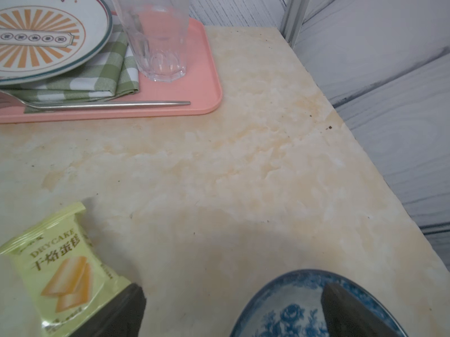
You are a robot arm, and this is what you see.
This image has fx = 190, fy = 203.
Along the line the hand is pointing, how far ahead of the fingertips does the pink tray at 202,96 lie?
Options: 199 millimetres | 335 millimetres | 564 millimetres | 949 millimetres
199 millimetres
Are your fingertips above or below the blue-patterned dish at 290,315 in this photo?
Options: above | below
above
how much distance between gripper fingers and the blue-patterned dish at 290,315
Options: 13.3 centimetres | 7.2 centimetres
7.2 centimetres
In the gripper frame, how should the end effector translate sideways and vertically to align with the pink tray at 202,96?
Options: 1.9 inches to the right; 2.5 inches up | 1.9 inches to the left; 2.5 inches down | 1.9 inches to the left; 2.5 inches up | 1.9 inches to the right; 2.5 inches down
1.9 inches to the left; 2.5 inches up
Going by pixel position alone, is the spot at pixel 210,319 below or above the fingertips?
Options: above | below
below
